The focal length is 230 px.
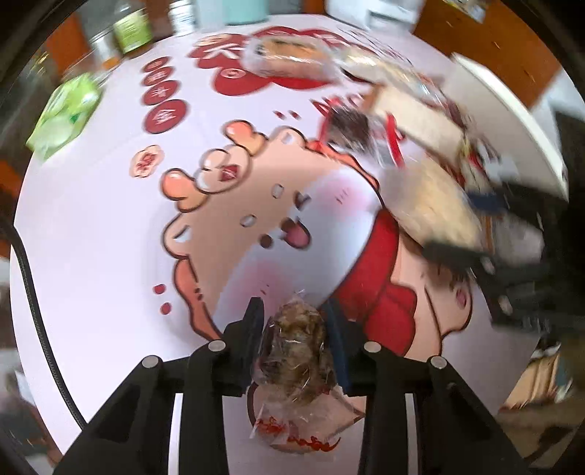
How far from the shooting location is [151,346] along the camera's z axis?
0.410ft

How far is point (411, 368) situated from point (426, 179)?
0.111 meters

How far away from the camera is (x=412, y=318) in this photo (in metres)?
0.146

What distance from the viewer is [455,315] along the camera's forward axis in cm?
14.9

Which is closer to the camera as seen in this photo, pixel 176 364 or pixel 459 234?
pixel 176 364

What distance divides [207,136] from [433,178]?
191mm

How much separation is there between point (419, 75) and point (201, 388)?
52.2 cm

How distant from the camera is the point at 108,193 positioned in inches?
6.20

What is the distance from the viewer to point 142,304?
0.133 m

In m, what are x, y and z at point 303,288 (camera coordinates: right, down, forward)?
(0.008, 0.027, 0.147)

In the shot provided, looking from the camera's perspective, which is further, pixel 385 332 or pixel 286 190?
pixel 286 190

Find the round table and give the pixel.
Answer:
(90, 227)

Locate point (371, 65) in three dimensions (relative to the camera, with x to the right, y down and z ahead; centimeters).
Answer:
(10.5, -23.6, 20.6)

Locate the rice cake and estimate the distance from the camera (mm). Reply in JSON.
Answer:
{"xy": [431, 207], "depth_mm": 113}

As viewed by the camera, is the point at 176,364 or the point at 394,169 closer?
the point at 176,364

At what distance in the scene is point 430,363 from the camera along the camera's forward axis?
0.213 feet

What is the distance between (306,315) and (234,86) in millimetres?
259

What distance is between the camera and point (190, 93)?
205 mm

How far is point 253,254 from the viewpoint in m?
0.152
